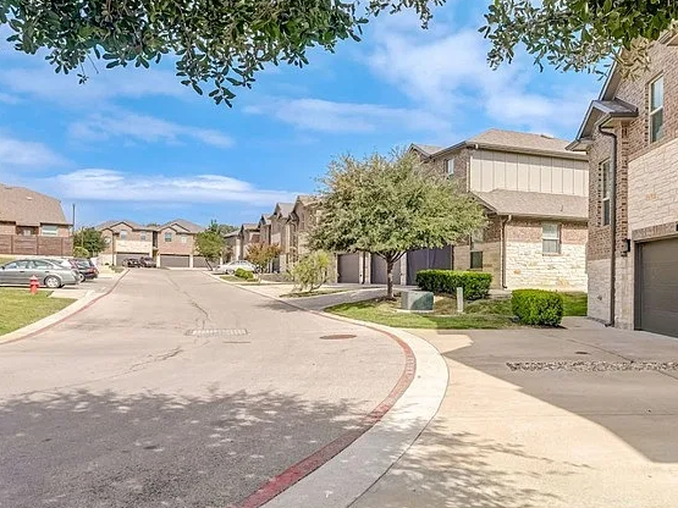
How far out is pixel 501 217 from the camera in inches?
1096

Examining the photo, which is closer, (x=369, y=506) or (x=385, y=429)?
(x=369, y=506)

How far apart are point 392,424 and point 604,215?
1363 cm

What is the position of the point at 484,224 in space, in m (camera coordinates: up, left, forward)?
(1.19, -5.95, 23.57)

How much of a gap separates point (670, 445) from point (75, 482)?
4923 mm

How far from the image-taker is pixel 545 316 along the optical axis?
1561 cm

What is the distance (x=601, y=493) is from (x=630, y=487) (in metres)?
0.27

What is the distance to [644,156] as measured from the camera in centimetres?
1432

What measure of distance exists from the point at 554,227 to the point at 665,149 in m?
16.0

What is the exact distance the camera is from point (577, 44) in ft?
18.7

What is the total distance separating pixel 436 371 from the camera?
9050mm

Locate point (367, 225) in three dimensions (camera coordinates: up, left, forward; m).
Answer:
(0.98, -1.05, 20.69)

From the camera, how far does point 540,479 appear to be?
14.1 ft

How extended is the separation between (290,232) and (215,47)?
54.6 metres

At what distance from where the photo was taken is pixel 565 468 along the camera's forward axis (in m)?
4.50

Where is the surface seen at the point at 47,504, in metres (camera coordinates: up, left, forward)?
(-1.72, 1.98, 4.18)

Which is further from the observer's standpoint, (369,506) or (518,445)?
(518,445)

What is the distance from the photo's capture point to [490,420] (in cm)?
602

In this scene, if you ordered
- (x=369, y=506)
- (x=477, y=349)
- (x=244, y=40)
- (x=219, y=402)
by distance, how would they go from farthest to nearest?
1. (x=477, y=349)
2. (x=219, y=402)
3. (x=244, y=40)
4. (x=369, y=506)

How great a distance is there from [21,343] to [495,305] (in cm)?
1451

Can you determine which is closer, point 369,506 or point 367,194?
point 369,506

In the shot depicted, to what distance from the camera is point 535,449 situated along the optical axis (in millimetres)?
4991

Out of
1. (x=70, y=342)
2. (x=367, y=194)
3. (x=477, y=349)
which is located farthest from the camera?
(x=367, y=194)
